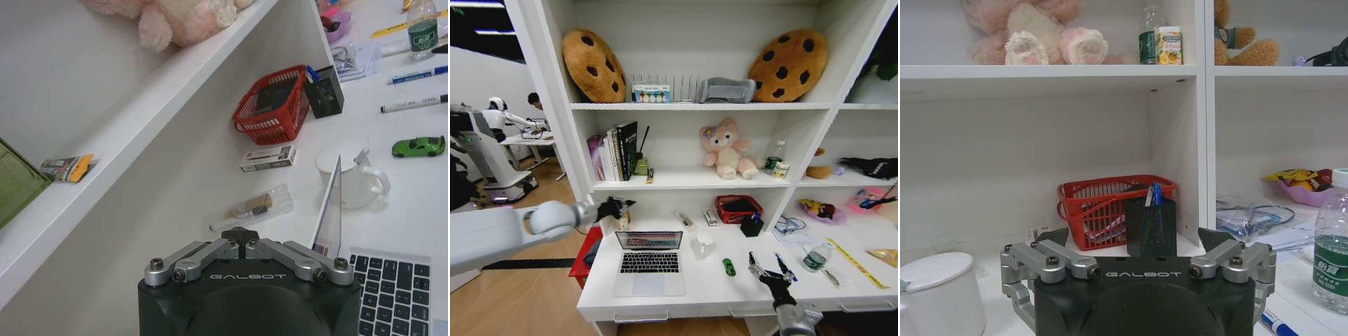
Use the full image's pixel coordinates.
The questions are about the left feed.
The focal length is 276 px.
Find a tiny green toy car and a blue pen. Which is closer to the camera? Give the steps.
Tiny green toy car: at (417, 145), depth ≈ 50.2 cm
Blue pen: at (418, 73), depth ≈ 67.4 cm
Comparison: 50.2 < 67.4
Closer: tiny green toy car
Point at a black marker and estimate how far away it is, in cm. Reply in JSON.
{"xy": [413, 104], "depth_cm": 60.7}
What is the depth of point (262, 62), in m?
0.871
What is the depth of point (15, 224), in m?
0.269
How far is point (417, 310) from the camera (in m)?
0.339
